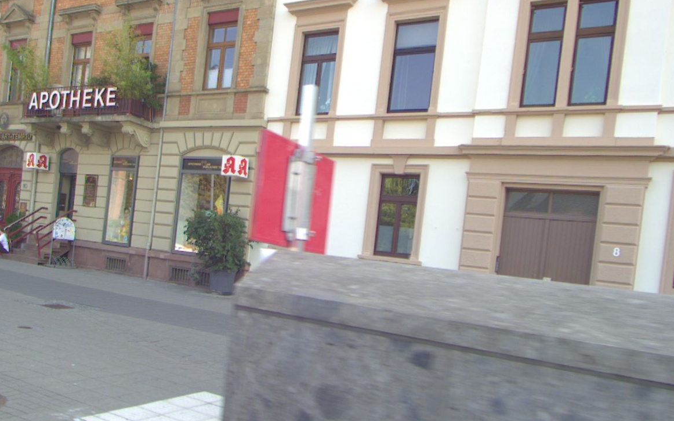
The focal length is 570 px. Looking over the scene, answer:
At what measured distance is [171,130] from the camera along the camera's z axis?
1673cm

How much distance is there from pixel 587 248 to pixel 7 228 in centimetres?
1675

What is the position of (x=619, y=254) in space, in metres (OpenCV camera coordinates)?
(5.30, 0.84, 11.29)

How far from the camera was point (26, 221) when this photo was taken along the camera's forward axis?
19.4 meters

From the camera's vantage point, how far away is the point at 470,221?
12.6 meters

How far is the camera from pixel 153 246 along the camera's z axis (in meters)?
16.5

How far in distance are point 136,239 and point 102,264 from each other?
5.35ft

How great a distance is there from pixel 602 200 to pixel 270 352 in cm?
740

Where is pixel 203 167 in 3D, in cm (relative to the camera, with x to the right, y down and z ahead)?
(-379, -117, 1608)

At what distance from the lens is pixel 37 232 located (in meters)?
17.1

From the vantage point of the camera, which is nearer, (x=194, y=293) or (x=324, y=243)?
(x=324, y=243)

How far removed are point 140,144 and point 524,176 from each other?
10878 mm

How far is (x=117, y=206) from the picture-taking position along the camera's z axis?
18.2 metres

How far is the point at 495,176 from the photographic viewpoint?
40.9 feet

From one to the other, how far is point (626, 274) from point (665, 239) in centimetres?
91

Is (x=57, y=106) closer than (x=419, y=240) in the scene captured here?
No

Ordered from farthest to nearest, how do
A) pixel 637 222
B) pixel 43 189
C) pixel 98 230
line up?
pixel 43 189, pixel 98 230, pixel 637 222

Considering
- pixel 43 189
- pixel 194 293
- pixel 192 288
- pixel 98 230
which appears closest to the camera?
pixel 194 293

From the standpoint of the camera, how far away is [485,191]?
41.0 ft

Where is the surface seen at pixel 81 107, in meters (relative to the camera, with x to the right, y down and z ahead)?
(-7.83, -3.02, 17.27)

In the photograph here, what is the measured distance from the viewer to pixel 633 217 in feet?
37.0

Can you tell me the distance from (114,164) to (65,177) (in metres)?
3.07
